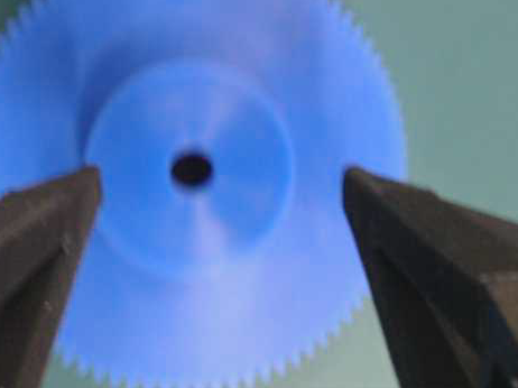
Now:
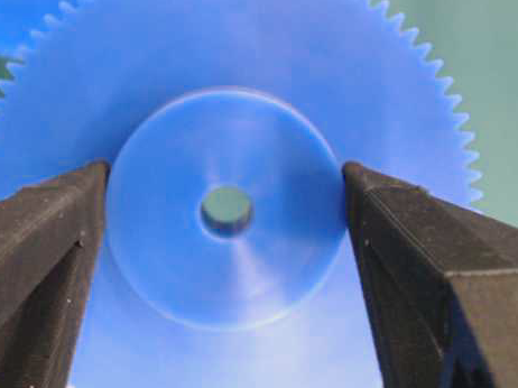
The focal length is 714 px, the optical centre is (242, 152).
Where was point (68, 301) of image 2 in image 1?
moved
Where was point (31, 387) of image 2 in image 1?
moved
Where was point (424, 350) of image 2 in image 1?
on the gripper
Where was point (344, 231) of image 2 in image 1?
moved
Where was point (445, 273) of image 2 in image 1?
on the gripper
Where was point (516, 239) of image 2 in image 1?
on the gripper
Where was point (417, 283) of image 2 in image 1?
on the gripper
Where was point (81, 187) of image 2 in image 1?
moved
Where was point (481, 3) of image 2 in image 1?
out of view
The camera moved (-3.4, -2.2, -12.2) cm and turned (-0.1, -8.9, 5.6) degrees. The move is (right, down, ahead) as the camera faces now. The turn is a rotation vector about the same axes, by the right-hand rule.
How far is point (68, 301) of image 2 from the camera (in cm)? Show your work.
In image 1: it moved, so can't triangulate
Estimated depth ≈ 14.1 cm
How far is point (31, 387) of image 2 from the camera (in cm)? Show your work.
In image 1: it moved, so can't triangulate
Estimated depth ≈ 12.6 cm
